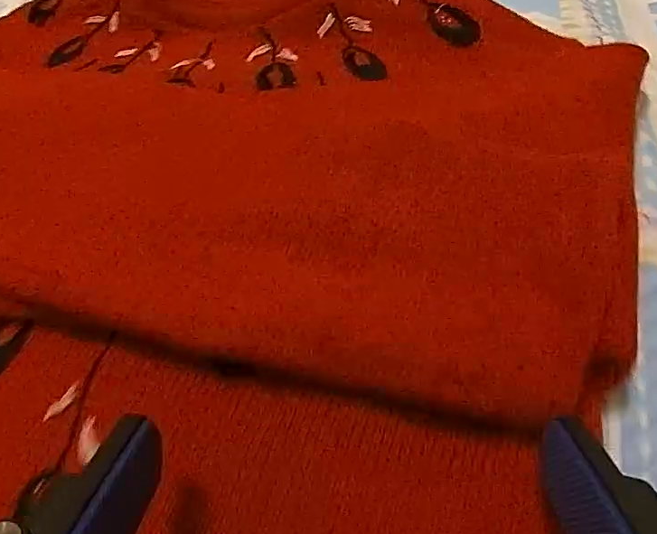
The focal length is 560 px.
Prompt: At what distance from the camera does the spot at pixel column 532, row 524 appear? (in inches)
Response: It's 4.6 in away.

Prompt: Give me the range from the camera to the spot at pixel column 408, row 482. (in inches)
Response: The camera is 5.1 in from the spot at pixel column 408, row 482.

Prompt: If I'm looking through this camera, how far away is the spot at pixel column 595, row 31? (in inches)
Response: 10.4 in.

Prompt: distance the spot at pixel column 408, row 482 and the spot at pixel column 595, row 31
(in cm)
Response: Around 26.4 cm.

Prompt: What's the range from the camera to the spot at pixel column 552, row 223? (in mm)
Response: Somewhere near 161 mm.

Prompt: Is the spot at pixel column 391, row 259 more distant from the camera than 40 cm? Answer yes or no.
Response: No.

